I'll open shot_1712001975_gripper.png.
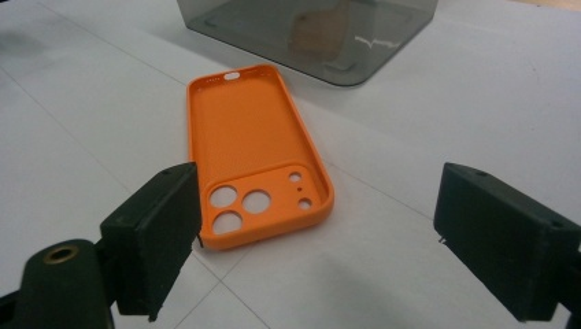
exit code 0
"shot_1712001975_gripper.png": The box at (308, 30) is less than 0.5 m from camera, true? Yes
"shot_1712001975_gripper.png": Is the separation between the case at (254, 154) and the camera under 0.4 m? Yes
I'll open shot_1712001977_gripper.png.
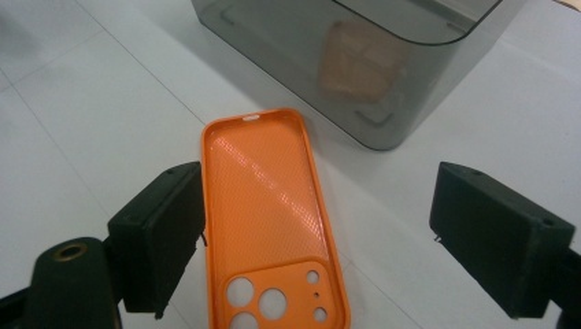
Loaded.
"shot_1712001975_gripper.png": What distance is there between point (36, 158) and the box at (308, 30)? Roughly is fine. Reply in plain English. Best guess: 0.22 m.
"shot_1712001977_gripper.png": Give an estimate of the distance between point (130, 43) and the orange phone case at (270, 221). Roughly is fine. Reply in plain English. Just about 0.22 m.
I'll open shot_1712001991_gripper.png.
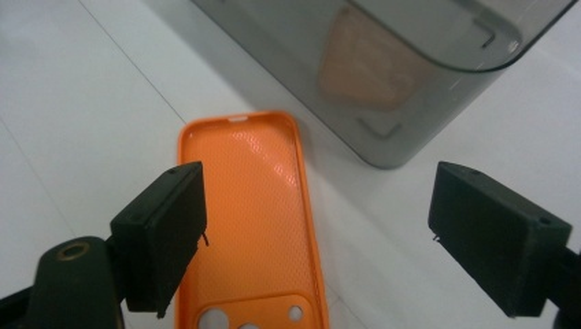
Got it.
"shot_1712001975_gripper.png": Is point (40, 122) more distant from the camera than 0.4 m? No
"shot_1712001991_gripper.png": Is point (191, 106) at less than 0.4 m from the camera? Yes
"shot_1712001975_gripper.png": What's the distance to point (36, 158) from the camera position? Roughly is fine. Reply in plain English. Around 0.21 m.
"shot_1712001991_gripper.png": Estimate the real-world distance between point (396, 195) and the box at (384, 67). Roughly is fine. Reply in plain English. Looks like 0.09 m.
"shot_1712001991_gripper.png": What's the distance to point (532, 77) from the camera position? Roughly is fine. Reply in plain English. I'd say 0.21 m.
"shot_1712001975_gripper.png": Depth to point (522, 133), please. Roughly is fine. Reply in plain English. 0.19 m, roughly.
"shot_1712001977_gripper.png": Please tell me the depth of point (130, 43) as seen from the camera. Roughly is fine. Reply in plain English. It's about 0.27 m away.
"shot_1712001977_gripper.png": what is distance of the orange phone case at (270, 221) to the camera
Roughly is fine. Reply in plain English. About 0.19 m.
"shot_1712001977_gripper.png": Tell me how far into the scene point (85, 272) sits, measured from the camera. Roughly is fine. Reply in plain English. About 0.06 m.
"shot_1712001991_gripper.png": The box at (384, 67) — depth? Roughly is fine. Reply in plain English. Estimated at 0.11 m.
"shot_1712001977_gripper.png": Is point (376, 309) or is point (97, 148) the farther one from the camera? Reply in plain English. Point (97, 148), by depth.
